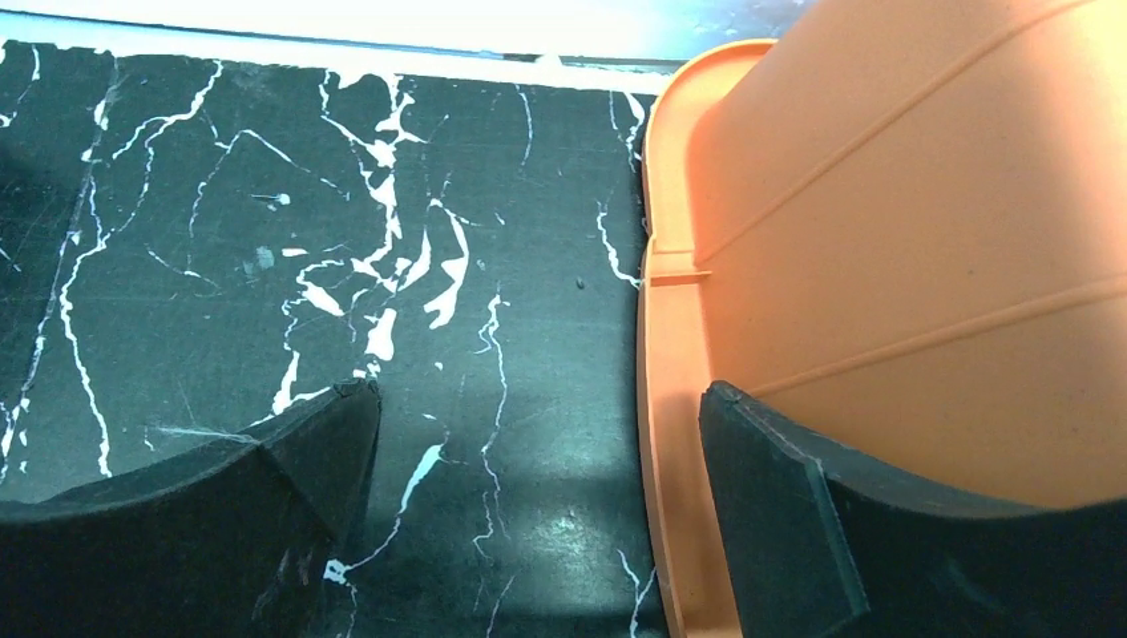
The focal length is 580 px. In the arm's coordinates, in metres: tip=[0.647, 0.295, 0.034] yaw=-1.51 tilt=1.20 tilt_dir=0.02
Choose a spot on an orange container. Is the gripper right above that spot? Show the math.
Orange container: pixel (885, 173)
Spot straight below the gripper: (531, 401)
Gap right in the picture ~ 0.069 m
Gap up in the picture ~ 0.036 m
Picture right, in the arm's axes = (cos(yaw), sin(yaw)) = (cos(-1.51), sin(-1.51)) = (0.061, -0.998)
Picture up, in the arm's axes = (-sin(yaw), cos(yaw)) = (0.998, 0.061)
Move = gap right * picture right + gap up * picture up = 0.069 * (0.061, -0.998) + 0.036 * (0.998, 0.061) = (0.040, -0.067) m
Target = tip + move = (0.647, 0.295) + (0.040, -0.067) = (0.687, 0.228) m
Distance to move = sqrt(0.040**2 + (-0.067)**2) = 0.078 m
Lined up (within 0.02 m)? 0.078 >= 0.02, so no
